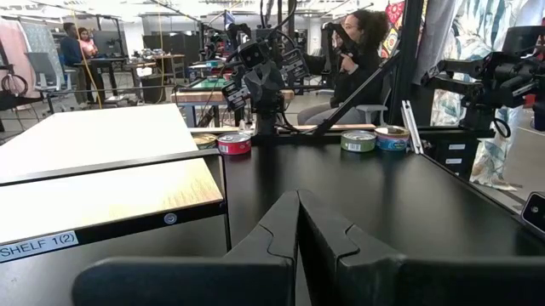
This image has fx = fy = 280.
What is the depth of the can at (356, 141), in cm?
67.5
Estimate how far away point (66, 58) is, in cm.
378.0
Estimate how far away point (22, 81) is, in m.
3.613
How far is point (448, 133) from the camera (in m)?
0.786
